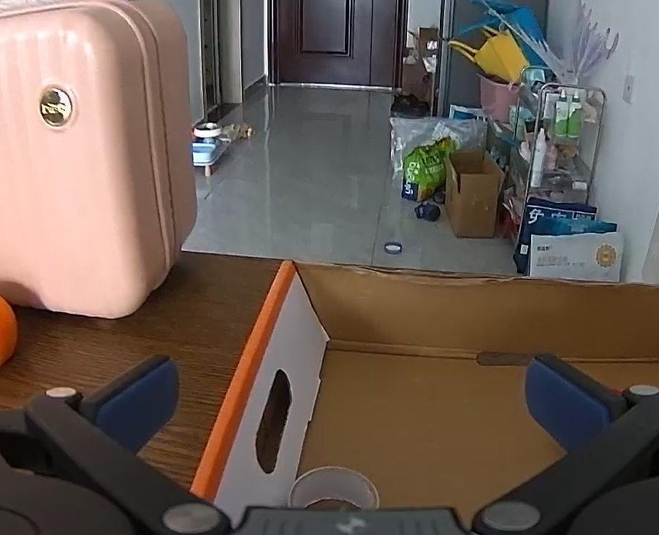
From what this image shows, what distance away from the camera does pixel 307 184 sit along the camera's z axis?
268.8cm

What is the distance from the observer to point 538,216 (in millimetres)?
1780

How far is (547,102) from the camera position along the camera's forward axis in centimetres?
168.4

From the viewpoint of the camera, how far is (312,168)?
287.8cm

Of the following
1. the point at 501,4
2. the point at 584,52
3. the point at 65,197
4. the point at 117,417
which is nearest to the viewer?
the point at 117,417

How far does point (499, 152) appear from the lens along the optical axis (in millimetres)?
2252

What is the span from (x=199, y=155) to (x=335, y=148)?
850 millimetres

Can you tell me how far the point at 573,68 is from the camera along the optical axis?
2.046 m

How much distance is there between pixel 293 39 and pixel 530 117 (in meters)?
3.024

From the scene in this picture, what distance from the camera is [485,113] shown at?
2.511 meters

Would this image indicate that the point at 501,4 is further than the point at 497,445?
Yes

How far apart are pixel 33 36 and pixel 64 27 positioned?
0.075 ft

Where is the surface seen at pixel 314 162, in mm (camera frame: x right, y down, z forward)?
(-84, -576, 2967)

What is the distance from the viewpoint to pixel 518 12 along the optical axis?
2.133 m

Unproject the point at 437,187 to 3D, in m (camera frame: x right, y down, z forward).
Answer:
(0.490, -0.358, 2.422)

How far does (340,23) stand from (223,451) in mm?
4544

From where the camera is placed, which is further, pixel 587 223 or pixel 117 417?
pixel 587 223

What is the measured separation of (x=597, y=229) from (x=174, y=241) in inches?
60.29

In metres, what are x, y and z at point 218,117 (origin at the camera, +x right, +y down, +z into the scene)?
(-0.767, -1.016, 3.581)

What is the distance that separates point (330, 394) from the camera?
1.145 ft

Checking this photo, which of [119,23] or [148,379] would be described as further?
[119,23]

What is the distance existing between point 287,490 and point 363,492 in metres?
0.041

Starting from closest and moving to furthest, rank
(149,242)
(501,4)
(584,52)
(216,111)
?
(149,242) → (584,52) → (501,4) → (216,111)
